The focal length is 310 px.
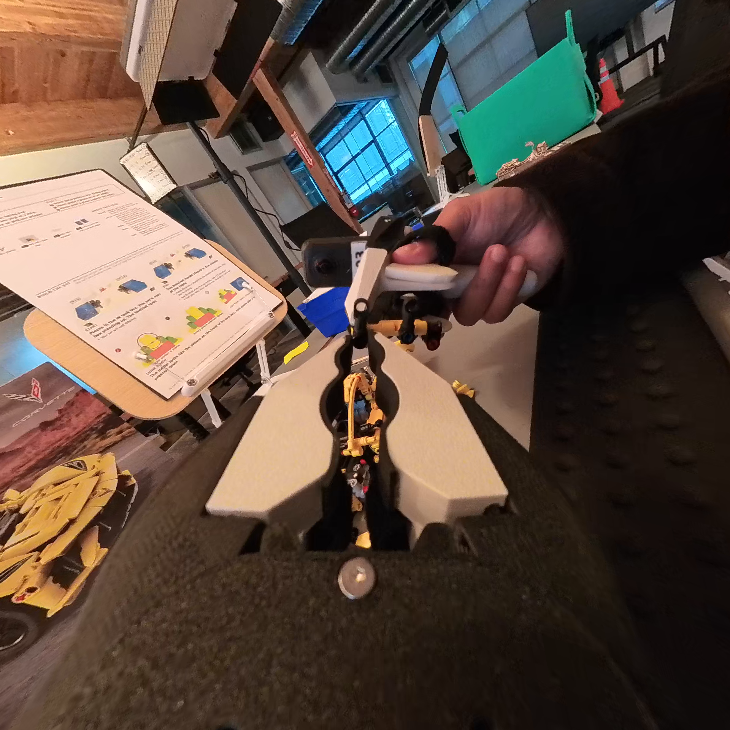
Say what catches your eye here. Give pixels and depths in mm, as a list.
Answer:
- blue bin [327,312]: 701 mm
- thin black connector [359,322]: 146 mm
- instruction sheet [130,276]: 507 mm
- partly built yellow model [363,414]: 309 mm

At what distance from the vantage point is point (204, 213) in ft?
13.39

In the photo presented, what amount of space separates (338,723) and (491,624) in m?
0.02

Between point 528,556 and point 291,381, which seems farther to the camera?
point 291,381

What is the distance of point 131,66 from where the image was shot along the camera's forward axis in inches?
23.92

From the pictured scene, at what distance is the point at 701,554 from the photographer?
4.52 inches

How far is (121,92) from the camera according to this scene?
3516 mm

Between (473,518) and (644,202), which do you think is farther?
(644,202)

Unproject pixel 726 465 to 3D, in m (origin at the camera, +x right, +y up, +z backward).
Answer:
(0.154, -0.043, -0.130)

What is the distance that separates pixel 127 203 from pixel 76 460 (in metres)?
0.48

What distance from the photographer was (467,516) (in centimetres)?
6.3

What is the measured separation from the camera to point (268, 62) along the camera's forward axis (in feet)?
13.28

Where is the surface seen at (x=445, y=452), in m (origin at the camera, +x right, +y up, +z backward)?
(0.020, -0.022, -0.076)

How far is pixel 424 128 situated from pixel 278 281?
1.37 meters

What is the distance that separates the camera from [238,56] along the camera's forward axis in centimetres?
71.0

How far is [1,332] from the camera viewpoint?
3056 mm

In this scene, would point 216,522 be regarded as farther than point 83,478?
No

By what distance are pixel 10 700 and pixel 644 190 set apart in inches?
27.29
